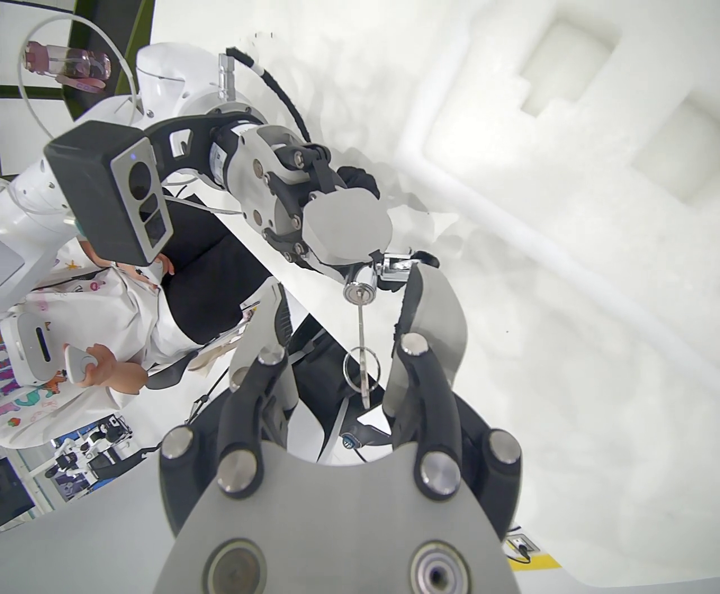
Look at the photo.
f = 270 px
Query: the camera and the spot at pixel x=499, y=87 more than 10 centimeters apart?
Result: Yes.
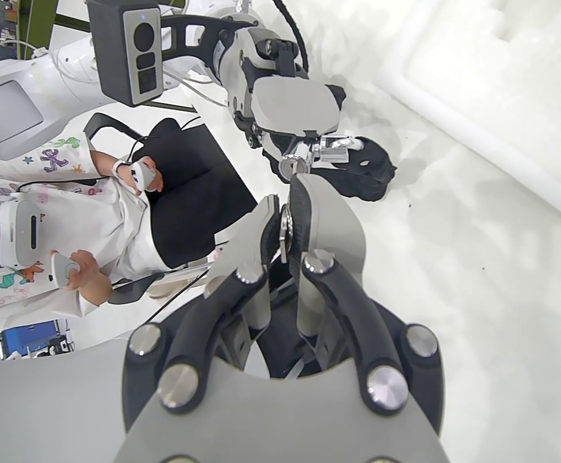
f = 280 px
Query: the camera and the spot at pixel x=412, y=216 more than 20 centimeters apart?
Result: Yes.
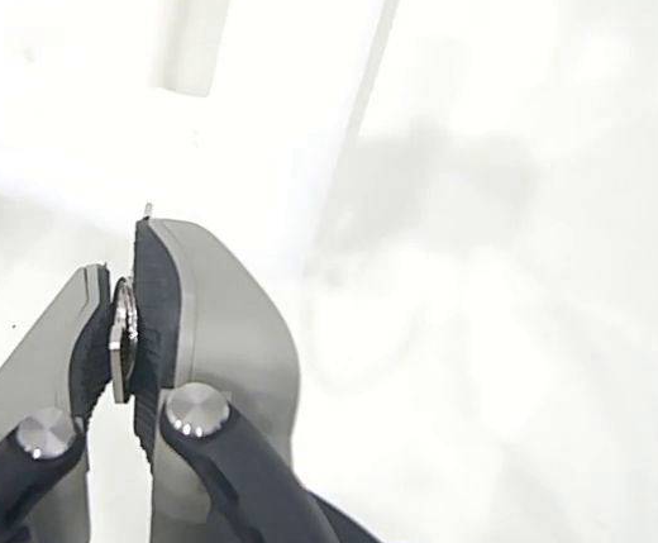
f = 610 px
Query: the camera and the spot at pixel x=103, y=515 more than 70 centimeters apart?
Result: No.
